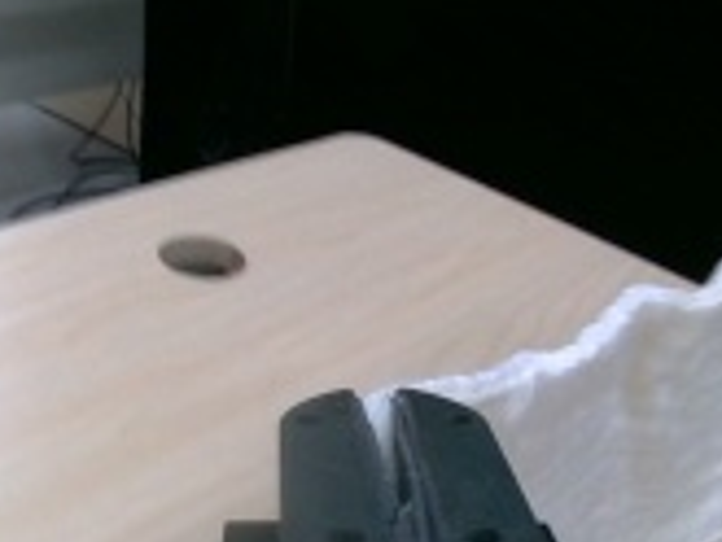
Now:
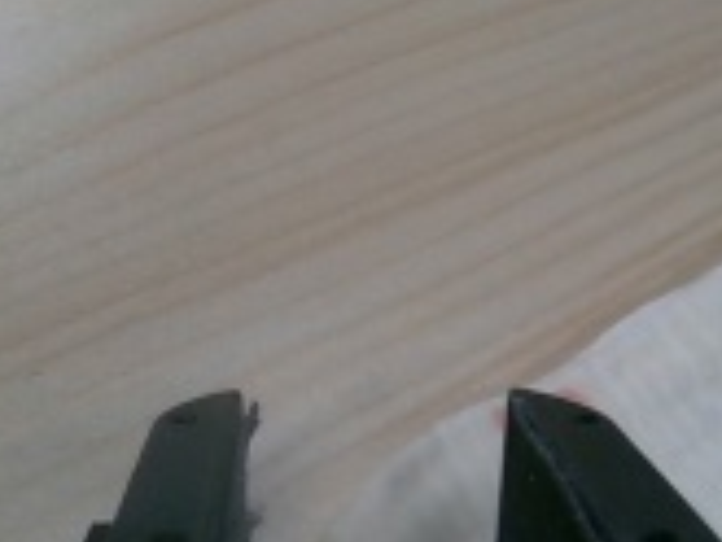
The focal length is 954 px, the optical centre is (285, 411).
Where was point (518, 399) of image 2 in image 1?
on the gripper
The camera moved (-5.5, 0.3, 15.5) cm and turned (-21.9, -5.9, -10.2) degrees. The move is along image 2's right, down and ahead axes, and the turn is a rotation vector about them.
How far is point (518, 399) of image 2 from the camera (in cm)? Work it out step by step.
Same point in image 1: it moves with the camera, so can't triangulate
Depth by eye ≈ 9.5 cm
